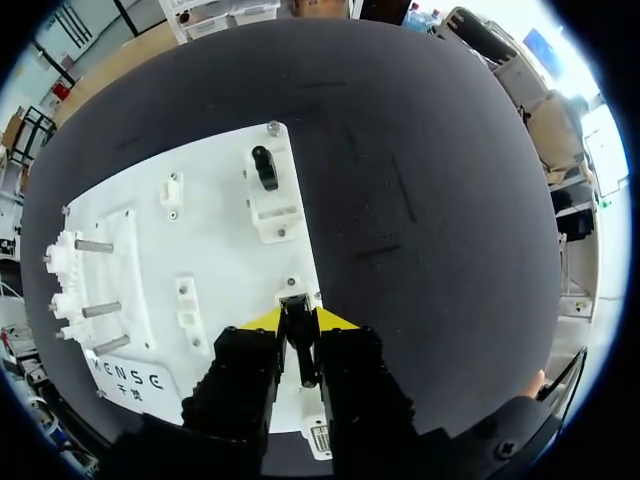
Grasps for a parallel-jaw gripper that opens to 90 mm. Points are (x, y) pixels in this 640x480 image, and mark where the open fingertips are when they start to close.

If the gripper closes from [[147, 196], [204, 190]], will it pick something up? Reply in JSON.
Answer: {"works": true}

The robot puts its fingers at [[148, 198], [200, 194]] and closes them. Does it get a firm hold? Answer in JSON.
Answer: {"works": true}

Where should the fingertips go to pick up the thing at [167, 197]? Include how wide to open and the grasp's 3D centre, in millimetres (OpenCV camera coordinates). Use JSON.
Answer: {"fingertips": [[156, 198], [190, 193]], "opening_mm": 34, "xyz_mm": [-102, -29, 134]}

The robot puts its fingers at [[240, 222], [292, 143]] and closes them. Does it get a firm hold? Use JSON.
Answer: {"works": true}

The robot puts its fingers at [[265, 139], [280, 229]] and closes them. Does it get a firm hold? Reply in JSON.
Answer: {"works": true}

